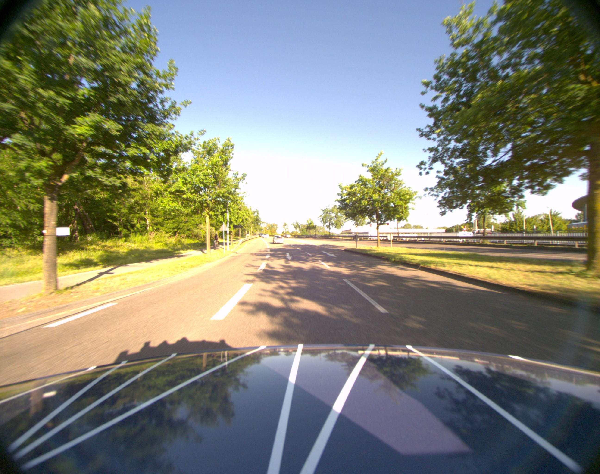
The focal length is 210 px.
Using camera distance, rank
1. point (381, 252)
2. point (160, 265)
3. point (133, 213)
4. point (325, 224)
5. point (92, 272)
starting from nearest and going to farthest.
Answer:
1. point (92, 272)
2. point (160, 265)
3. point (381, 252)
4. point (133, 213)
5. point (325, 224)

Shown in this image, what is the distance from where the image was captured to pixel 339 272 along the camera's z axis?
9162mm

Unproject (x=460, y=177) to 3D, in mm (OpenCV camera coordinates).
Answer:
(6152, -2381, 8141)

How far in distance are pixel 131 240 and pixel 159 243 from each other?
2.56 metres

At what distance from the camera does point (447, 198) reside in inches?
329

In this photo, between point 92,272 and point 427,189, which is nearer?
point 427,189

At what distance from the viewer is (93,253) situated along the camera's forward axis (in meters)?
16.2

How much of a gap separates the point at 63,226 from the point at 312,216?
53143mm

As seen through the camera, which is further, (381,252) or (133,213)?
(133,213)

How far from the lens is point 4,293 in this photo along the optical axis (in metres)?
6.60

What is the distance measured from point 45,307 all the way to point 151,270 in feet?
17.1

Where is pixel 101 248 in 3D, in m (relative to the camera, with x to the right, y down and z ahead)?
(-16.32, 0.74, 17.19)

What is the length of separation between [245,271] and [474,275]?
9.24 m

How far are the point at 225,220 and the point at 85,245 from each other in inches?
488

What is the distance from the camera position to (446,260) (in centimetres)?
1001

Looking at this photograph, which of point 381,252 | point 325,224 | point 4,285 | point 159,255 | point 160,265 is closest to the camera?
point 4,285

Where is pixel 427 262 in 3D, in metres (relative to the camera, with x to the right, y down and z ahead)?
(5.48, 1.02, 9.16)

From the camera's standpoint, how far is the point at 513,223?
35.1 meters

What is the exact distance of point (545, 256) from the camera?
11.2 meters

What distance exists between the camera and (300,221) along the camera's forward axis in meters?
78.5

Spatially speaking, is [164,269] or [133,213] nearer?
[164,269]

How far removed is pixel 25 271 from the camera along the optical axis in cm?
942

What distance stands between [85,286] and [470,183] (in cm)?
1425
